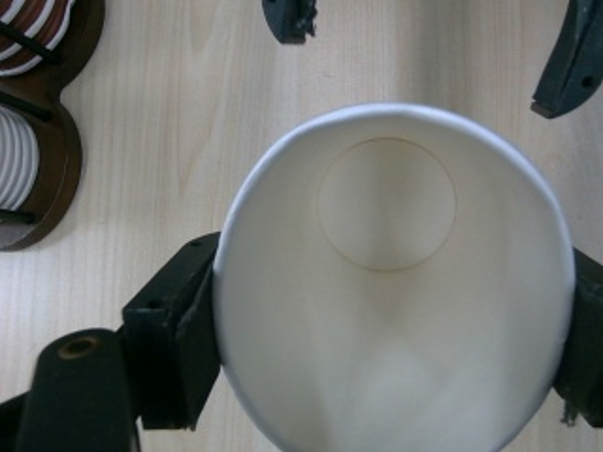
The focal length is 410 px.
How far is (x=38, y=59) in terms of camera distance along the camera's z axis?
267mm

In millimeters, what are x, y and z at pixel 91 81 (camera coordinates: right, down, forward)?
(-135, -93, 276)

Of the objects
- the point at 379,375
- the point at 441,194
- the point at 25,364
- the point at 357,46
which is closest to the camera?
the point at 379,375

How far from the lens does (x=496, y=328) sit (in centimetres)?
8.6

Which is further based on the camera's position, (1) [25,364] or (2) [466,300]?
(1) [25,364]

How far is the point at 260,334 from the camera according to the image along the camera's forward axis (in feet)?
0.30

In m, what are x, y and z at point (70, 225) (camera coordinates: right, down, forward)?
(-0.142, -0.001, 0.266)

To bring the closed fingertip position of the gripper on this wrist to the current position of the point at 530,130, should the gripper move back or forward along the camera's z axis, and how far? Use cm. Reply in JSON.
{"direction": "forward", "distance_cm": 7.3}

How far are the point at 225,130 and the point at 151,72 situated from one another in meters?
0.07

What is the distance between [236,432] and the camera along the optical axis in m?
0.21

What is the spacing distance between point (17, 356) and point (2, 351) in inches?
0.50

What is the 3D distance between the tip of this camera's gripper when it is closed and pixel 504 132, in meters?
0.12

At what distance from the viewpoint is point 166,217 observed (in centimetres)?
24.4

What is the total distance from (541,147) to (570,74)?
94 mm

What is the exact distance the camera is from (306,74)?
0.748 ft

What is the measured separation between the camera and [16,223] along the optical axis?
0.831 ft

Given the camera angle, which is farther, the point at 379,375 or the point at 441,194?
the point at 441,194

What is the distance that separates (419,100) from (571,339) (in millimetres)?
160

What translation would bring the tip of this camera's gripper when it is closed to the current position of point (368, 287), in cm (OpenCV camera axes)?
(0.2, 1.2, 1.8)

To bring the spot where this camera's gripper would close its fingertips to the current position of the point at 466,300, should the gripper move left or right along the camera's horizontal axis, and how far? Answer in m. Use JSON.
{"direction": "right", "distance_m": 0.021}

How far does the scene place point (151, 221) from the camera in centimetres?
24.7

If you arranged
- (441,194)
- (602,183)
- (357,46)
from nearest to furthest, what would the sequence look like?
(441,194) < (602,183) < (357,46)

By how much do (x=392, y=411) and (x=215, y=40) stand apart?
233 millimetres

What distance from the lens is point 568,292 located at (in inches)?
2.75

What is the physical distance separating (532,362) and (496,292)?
0.02m

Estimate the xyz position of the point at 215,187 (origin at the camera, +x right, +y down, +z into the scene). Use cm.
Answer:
(-4.8, -2.2, 23.7)

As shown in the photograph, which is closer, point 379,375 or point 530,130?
point 379,375
